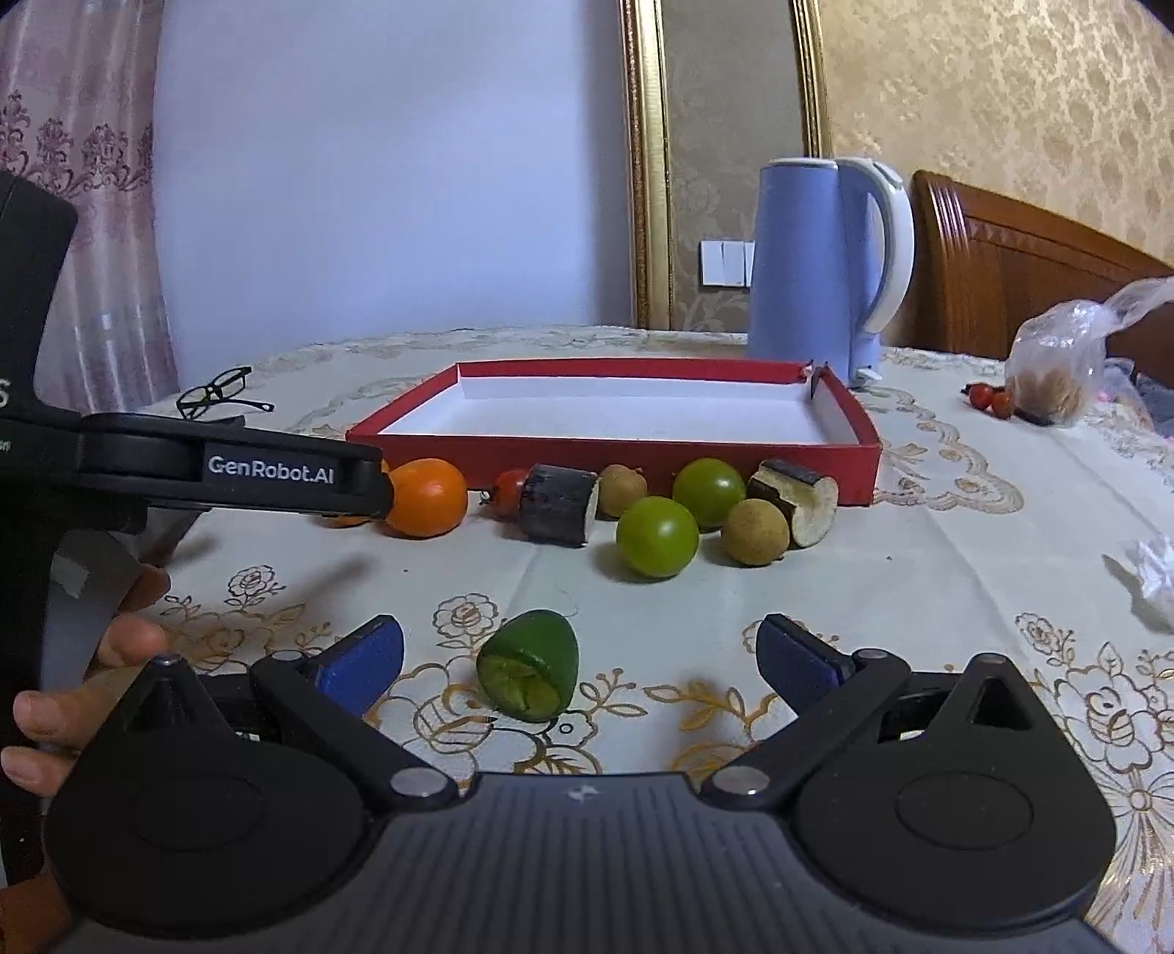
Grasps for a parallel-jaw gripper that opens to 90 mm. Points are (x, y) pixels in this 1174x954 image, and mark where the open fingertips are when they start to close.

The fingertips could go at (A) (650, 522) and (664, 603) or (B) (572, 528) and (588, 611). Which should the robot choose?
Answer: A

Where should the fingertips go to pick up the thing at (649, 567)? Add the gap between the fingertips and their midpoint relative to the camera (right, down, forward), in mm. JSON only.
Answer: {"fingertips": [[599, 556], [716, 556]], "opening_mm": 50, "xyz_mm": [33, 29, 231]}

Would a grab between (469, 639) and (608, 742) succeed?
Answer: Yes

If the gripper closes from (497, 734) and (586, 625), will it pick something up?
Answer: Yes

